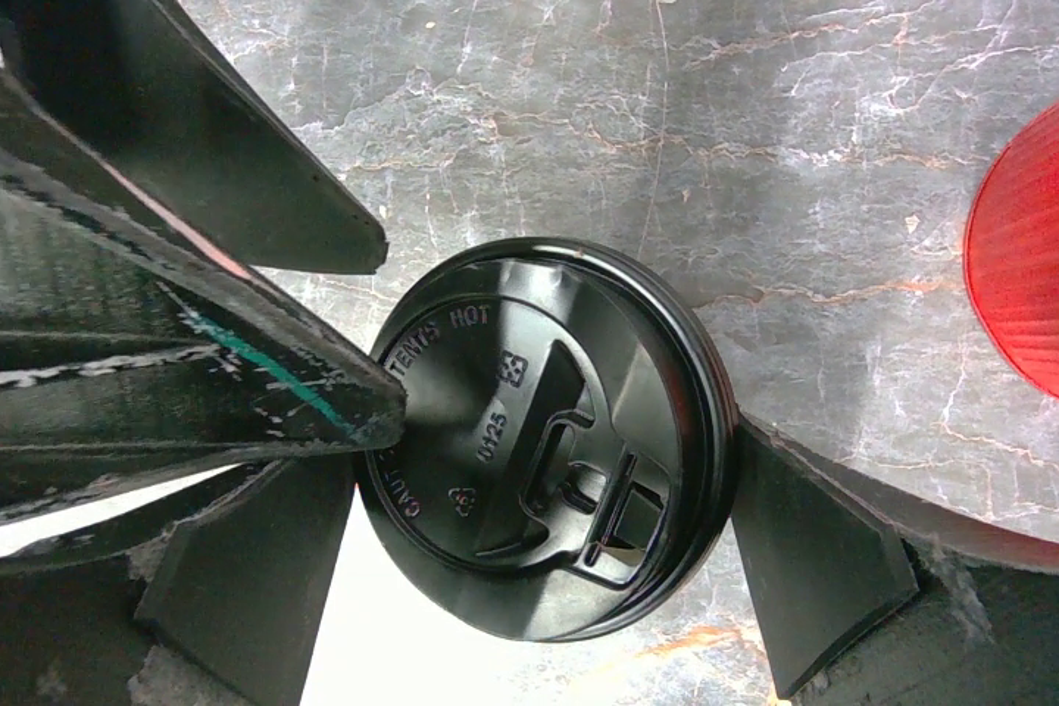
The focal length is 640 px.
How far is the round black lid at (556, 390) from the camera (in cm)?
13.0
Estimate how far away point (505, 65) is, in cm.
23.9
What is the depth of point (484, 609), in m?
0.134
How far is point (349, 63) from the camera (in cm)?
25.7
